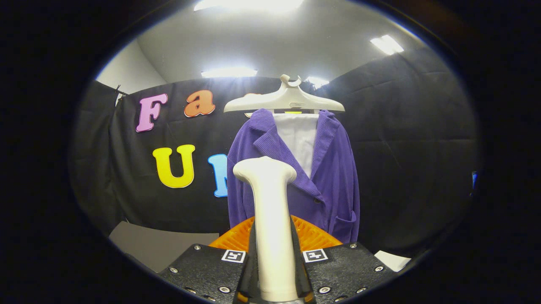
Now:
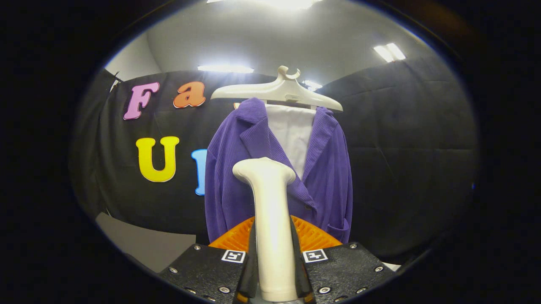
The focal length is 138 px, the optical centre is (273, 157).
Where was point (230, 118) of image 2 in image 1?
[244, 129]
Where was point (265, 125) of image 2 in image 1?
[274, 132]
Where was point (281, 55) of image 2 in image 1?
[282, 57]
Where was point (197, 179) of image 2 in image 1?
[215, 182]
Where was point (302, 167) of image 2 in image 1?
[310, 167]
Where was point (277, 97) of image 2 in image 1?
[282, 106]
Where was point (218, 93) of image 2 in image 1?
[229, 106]
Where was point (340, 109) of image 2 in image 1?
[342, 109]
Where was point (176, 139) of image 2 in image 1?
[192, 147]
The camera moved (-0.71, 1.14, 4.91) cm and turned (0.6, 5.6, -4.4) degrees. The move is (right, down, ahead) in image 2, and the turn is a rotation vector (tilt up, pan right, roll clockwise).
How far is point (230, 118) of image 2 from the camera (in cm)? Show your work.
In image 1: (244, 129)
Lens distortion: too large to triangulate
Estimated depth ≈ 27.2 cm
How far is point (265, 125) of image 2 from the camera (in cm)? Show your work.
In image 1: (274, 132)
Lens distortion: too large to triangulate
Estimated depth ≈ 26.2 cm
